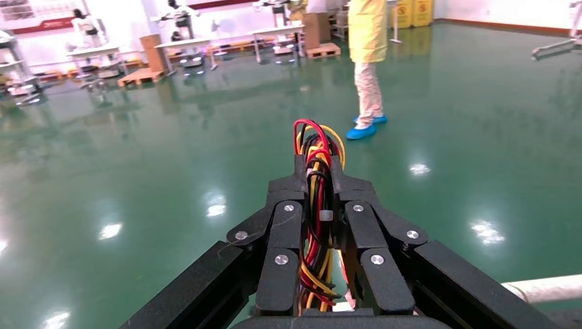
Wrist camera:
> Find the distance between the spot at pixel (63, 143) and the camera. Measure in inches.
152.1 in
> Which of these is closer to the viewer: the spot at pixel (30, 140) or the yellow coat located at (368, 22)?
the yellow coat located at (368, 22)
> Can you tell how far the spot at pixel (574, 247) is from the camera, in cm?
157.8 cm
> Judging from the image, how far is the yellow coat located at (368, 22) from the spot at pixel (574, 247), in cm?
208.2 cm
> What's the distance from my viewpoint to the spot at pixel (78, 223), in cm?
230.8 cm
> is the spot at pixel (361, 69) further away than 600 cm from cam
no
